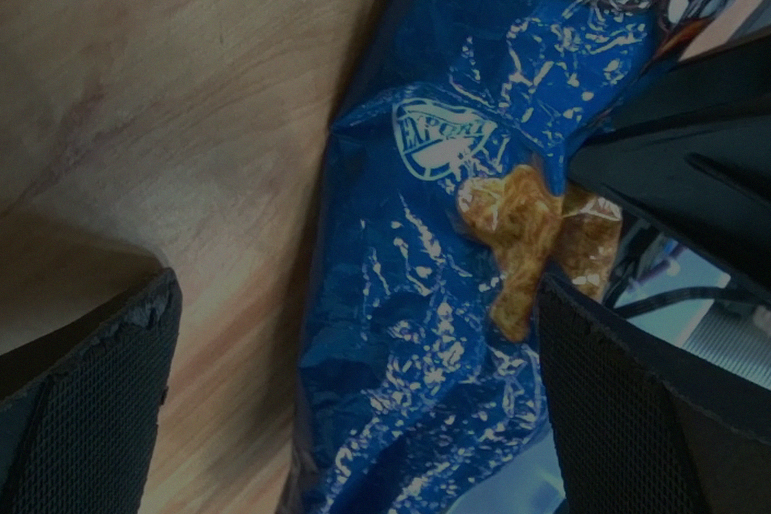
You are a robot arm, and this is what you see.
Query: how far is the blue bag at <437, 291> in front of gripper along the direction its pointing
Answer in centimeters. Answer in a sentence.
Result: I'd say 1.8cm.
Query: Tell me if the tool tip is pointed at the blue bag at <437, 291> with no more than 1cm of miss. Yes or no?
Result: no
